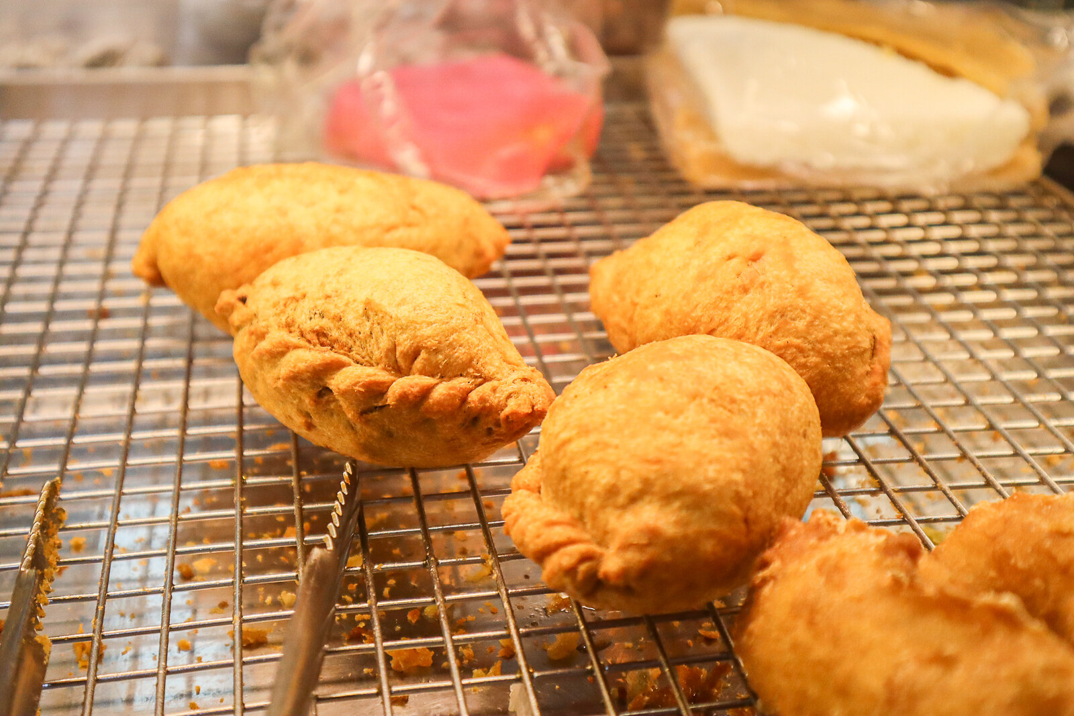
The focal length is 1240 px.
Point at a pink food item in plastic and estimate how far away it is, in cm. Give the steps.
Position in the image: (468, 123)
Endpoints: (329, 117), (599, 128)
Size in pixels = sqrt((599 - 329)**2 + (128 - 117)**2) = 270 px
Real size ~ 12.2 cm
Depth = focal length * real size / size in pixels = 1240 * 12.2 / 270 = 56.0 cm
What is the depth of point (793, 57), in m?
0.58
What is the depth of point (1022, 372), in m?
0.45
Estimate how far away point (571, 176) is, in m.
0.56
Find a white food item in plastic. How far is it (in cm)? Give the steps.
Position in the image: (838, 102)
Endpoints: (674, 50), (1018, 144)
Size in pixels = sqrt((1018 - 674)**2 + (144 - 50)**2) = 357 px
Real size ~ 15.9 cm
Depth = focal length * real size / size in pixels = 1240 * 15.9 / 357 = 55.2 cm
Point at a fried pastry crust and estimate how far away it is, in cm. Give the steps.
Position in the image: (305, 223)
Endpoints: (141, 243), (495, 220)
Size in pixels = sqrt((495 - 141)**2 + (243 - 220)**2) = 355 px
Real size ~ 12.4 cm
Depth = focal length * real size / size in pixels = 1240 * 12.4 / 355 = 43.3 cm
